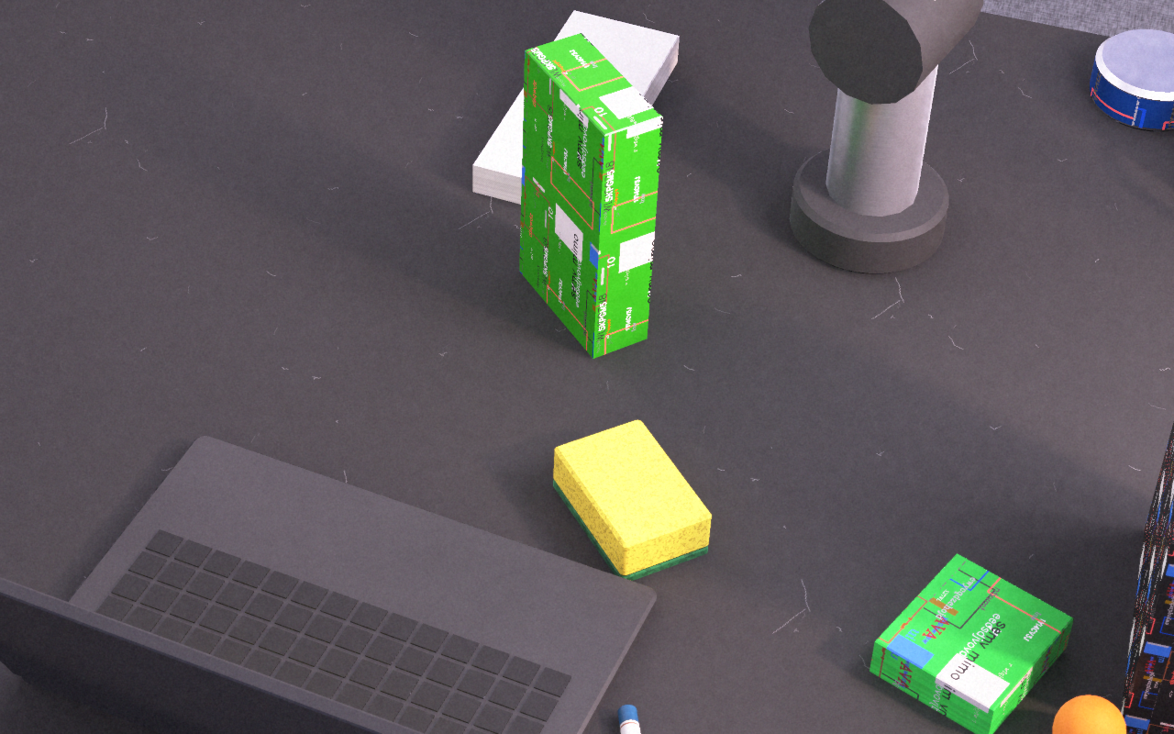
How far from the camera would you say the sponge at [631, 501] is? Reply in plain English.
I'd estimate 1.47 m.
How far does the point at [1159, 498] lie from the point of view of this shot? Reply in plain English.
That's 1.45 m.
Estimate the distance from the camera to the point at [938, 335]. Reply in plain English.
Estimated at 1.64 m.
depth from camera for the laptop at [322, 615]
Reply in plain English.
The laptop at [322, 615] sits about 1.43 m away.
